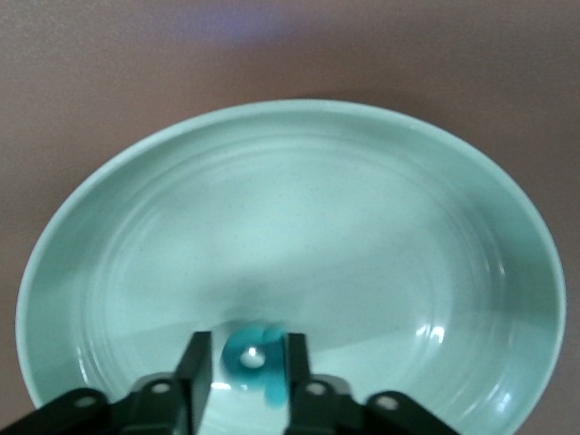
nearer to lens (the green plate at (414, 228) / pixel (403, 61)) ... pixel (403, 61)
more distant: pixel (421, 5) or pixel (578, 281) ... pixel (578, 281)
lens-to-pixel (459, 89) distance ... 141 mm
